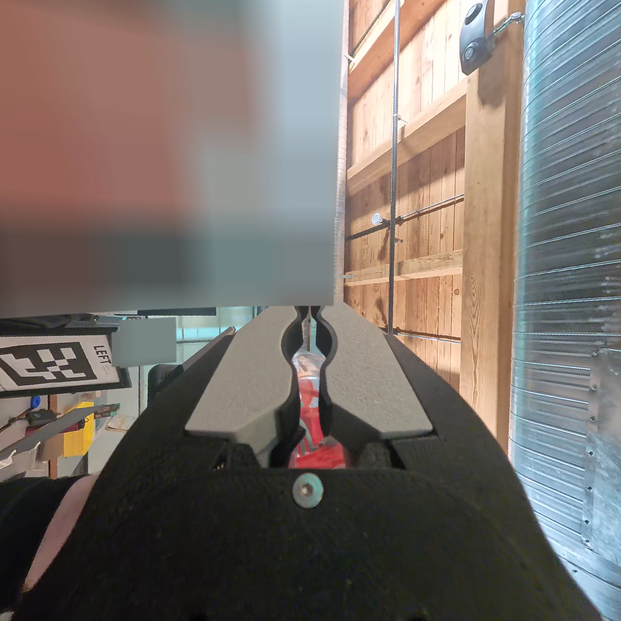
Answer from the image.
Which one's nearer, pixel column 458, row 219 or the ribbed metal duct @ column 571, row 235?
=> The ribbed metal duct @ column 571, row 235.
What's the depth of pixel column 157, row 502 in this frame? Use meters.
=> Around 0.048 meters.
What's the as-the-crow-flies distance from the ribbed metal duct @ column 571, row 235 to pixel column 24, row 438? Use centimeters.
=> Around 196.4 centimeters.
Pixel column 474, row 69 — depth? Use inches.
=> Around 58.1 inches.
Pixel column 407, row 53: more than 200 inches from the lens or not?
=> No.
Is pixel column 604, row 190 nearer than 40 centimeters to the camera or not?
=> No.
